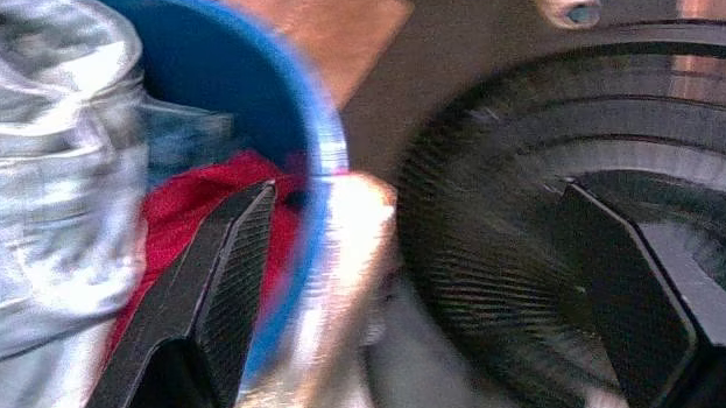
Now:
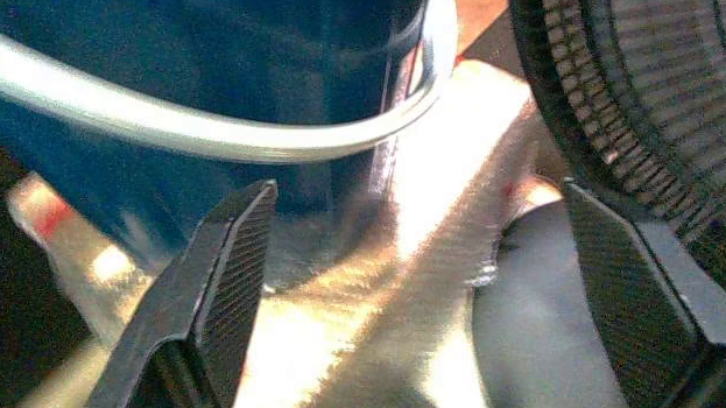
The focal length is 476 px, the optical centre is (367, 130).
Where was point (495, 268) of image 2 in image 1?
[377, 324]
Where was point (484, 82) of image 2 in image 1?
[364, 202]
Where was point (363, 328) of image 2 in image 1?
out of view
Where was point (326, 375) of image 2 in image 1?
out of view
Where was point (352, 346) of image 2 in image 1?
out of view
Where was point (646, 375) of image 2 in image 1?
on the gripper
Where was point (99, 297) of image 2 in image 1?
out of view
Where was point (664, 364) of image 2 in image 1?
on the gripper
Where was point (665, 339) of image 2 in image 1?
on the gripper
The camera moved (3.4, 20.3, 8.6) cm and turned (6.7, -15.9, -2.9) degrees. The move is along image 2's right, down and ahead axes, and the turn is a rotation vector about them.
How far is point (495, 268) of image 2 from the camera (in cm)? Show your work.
In image 1: (377, 324)
Lens distortion: small
Corrected for the turn = (377, 324) rotated by (-6.7, 15.9, 2.9) degrees = (506, 407)
Disparity in y = 407 − 268 = 139 px
Pixels from centre = 407 − 130 = 277 px
Depth = (focal length × move down − pixels from centre × move ahead) ÷ disparity = (476 × 20.3 − 277 × 8.6) ÷ 139 = (9662.8 − 2382.2) ÷ 139 = 7280.6 ÷ 139 = 52.4 cm
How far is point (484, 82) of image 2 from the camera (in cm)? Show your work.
In image 1: (364, 202)
Lens distortion: small
Corrected for the turn = (364, 202) rotated by (-6.7, 15.9, 2.9) degrees = (496, 268)
Disparity in y = 268 − 82 = 186 px
Pixels from centre = 268 − 130 = 138 px
Depth = (focal length × move down − pixels from centre × move ahead) ÷ disparity = (476 × 20.3 − 138 × 8.6) ÷ 186 = (9662.8 − 1186.8) ÷ 186 = 8476 ÷ 186 = 45.6 cm
